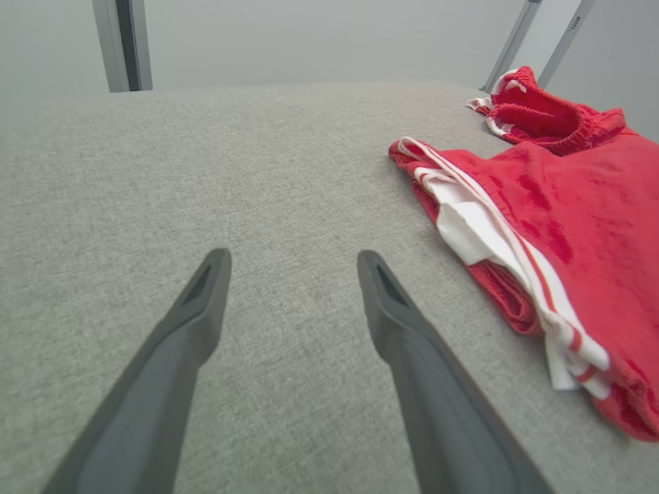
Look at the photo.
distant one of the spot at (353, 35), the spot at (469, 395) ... the spot at (353, 35)
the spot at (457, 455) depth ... 6 centimetres
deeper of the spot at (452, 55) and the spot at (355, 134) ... the spot at (452, 55)
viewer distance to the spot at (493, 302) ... 17 centimetres
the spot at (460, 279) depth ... 17 centimetres
